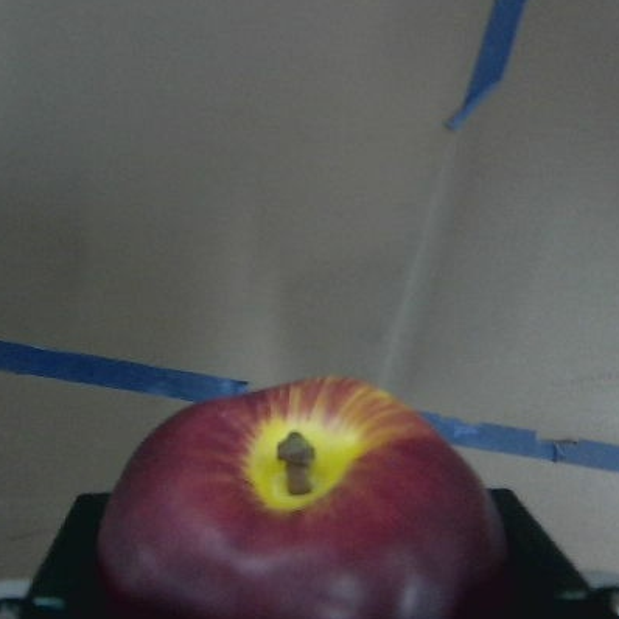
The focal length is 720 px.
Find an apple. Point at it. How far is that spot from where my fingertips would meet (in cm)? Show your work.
Where the fingertips would meet: at (290, 516), depth ≈ 16.0 cm
Apple: at (297, 504), depth ≈ 13.7 cm
Ahead = object depth - fingertip depth = 13.7 - 16.0 = -2.3 cm
Right of the fingertips ≈ 0.0 cm
Down from the fingertips ≈ -1.1 cm
Distance = sqrt(ahead^2 + right^2 + down^2) = sqrt((-2.3)^2 + 0.0^2 + (-1.1)^2) = 2.5 cm
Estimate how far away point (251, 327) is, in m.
0.23
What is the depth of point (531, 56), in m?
0.22
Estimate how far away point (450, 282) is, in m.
0.23
